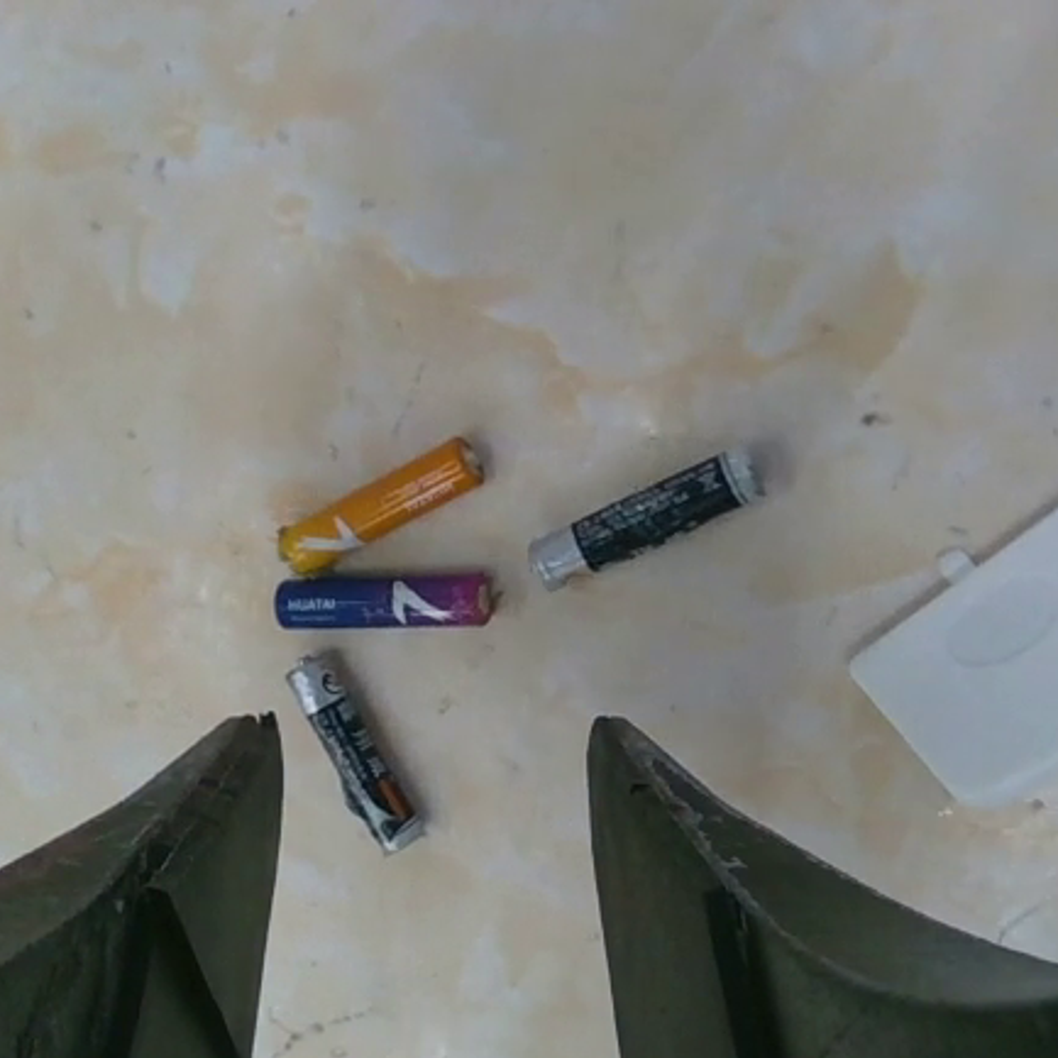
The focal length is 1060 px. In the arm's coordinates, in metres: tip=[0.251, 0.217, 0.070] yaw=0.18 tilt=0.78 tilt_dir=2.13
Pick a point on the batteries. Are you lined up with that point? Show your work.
Batteries: pixel (384, 604)
Going straight down, the gripper lands at: (537, 656)
Error right in the picture ≈ -0.027 m
Error up in the picture ≈ 0.010 m
Picture right, in the arm's axes = (cos(yaw), sin(yaw)) = (cos(0.18), sin(0.18)) = (0.984, 0.179)
Picture up, in the arm's axes = (-sin(yaw), cos(yaw)) = (-0.179, 0.984)
Move = error right · picture right + error up · picture up = -0.027 · (0.984, 0.179) + 0.010 · (-0.179, 0.984) = (-0.028, 0.005) m
Goal = tip + move = (0.251, 0.217) + (-0.028, 0.005) = (0.223, 0.222) m
Length of the move = √((-0.028)² + 0.005²) = 0.028 m
Lined up (within 0.02 m)? 0.028 ≥ 0.02, so no
